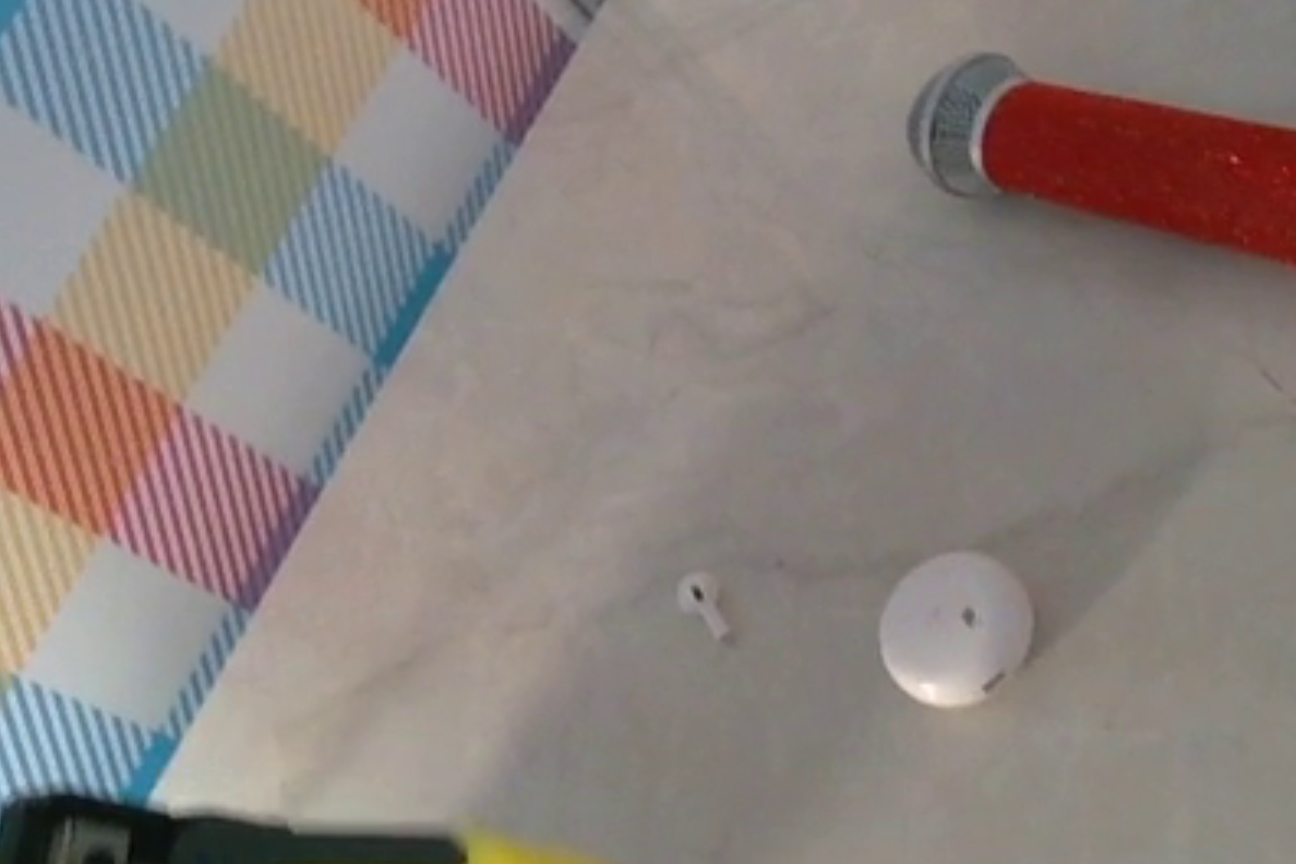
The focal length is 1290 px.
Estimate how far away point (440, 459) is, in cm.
67.4
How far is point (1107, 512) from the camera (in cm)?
39.9
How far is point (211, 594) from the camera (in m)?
0.769
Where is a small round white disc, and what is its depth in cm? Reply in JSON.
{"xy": [957, 616], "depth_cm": 38.9}
